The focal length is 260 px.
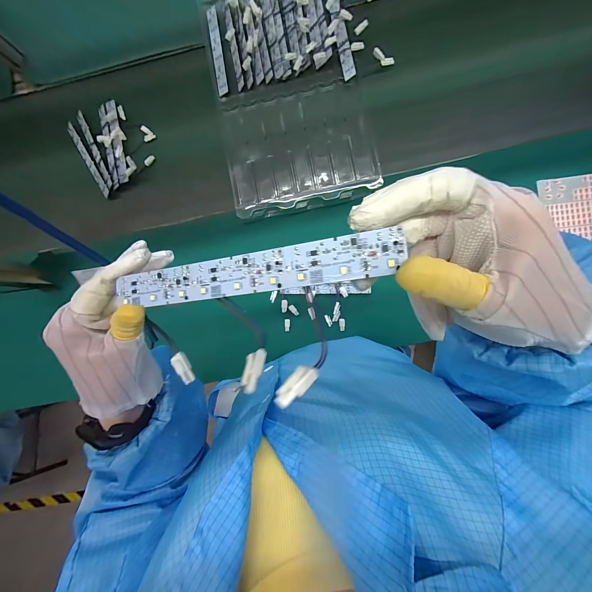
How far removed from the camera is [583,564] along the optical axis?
148mm

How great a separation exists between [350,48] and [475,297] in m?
0.68

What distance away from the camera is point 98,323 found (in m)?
0.20

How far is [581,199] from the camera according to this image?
535 mm

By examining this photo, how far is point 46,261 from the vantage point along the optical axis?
577mm

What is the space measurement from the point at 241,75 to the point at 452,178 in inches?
26.17

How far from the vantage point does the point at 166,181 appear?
0.66 metres

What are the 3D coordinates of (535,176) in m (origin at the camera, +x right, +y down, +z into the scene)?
(0.575, -0.288, 0.636)

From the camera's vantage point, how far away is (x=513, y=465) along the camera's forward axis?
0.645 feet

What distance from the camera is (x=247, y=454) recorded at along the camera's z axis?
0.620ft

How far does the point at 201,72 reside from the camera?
626 mm

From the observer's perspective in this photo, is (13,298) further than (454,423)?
Yes

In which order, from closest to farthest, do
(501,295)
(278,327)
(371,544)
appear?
(501,295) < (371,544) < (278,327)

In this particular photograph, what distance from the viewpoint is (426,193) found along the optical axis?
124 millimetres

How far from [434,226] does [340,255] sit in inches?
2.15

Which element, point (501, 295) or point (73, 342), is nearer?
point (501, 295)

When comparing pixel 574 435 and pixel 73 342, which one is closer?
pixel 73 342

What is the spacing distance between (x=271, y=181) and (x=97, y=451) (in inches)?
21.11

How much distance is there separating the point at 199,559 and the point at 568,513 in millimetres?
229

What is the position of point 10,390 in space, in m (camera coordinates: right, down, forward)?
(-0.834, 0.276, 0.773)

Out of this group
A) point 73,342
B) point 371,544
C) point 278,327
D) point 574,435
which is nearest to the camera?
point 371,544

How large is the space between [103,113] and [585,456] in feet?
3.12

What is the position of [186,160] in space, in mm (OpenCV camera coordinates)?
(-282, -349, 678)
